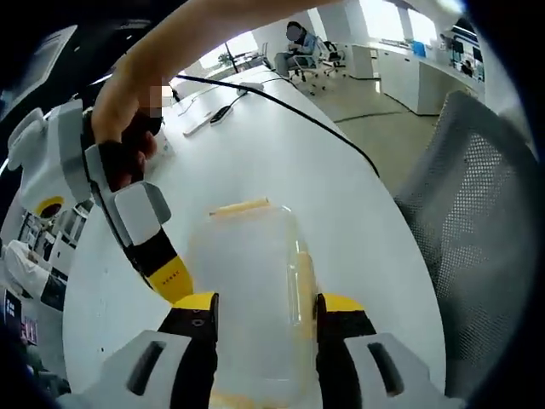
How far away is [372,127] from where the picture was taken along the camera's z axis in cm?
148.4

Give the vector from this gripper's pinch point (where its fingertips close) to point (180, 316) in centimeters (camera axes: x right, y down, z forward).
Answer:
(-4.2, 0.2, -5.4)

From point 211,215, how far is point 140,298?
0.20 meters

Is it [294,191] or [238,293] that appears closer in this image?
[238,293]

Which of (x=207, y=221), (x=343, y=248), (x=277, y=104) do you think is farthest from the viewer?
(x=277, y=104)

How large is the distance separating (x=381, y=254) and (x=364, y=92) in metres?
2.90

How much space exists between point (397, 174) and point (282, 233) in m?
1.35

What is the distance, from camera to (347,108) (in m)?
1.79

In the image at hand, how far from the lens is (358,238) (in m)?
0.19

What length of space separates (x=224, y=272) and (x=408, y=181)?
0.853 ft

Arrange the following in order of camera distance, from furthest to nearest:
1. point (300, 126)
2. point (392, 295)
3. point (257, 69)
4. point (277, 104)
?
point (257, 69) → point (277, 104) → point (300, 126) → point (392, 295)

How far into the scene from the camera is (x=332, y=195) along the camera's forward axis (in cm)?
23.6

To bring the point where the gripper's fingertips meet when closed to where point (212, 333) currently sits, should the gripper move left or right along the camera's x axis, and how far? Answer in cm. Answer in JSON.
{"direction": "left", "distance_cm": 2.4}

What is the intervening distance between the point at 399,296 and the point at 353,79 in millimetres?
3675

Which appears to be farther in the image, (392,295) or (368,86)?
(368,86)

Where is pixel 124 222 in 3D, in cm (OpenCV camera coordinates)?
(-7.6, 0.6, 7.1)

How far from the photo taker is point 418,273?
0.464 ft

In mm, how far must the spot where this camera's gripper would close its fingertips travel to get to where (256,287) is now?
79

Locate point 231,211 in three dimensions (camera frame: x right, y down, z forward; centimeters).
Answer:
(-5.8, 0.1, 26.7)

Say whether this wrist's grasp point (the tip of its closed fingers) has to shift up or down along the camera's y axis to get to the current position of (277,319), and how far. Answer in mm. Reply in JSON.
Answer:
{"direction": "down", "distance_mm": 64}

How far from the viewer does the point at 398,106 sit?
5.293 ft

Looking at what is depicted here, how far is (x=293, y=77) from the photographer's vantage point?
2.63 meters

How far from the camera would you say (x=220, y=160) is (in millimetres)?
371

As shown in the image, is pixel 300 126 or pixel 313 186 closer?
pixel 313 186

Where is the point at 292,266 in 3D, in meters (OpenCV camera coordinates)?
(0.026, 0.062, 0.196)

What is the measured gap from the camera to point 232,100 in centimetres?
63.8

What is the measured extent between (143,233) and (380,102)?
2.69 m
